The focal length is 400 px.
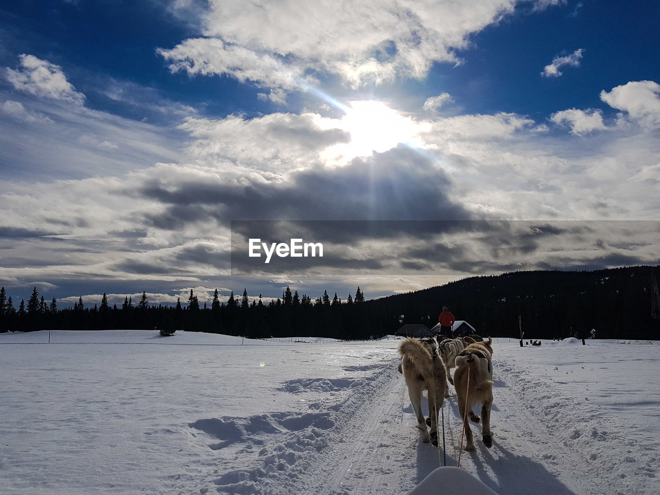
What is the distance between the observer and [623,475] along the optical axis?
4.44 metres

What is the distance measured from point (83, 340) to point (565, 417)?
46118mm

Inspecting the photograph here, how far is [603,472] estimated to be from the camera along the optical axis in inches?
181

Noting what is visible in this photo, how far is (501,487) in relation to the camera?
14.0 feet

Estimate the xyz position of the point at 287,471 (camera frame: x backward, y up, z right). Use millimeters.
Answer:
(-4738, -2647, -503)

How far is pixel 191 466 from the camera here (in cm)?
486

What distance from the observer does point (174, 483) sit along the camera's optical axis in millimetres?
4359

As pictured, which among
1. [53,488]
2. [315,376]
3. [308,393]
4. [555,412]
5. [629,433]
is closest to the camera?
[53,488]

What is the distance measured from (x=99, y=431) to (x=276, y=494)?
139 inches

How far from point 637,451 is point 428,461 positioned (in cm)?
257

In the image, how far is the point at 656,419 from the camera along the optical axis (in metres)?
6.32

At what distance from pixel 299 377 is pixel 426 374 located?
21.7 ft

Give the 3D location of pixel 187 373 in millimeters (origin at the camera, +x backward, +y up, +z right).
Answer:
(-13242, -4163, -4708)

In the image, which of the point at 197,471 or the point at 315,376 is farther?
the point at 315,376

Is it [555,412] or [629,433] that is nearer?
[629,433]

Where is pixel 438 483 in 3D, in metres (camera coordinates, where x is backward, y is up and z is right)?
(-3.21, -1.90, 0.87)

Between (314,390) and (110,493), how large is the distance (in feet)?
21.2

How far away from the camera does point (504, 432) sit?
6.30m

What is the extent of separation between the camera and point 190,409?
7.64 meters

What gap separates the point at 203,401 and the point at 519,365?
1185 cm

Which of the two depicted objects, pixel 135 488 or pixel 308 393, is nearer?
pixel 135 488

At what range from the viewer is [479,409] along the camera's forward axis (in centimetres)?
826

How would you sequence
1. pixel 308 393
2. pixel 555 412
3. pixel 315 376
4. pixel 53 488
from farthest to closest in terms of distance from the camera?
pixel 315 376 > pixel 308 393 > pixel 555 412 > pixel 53 488
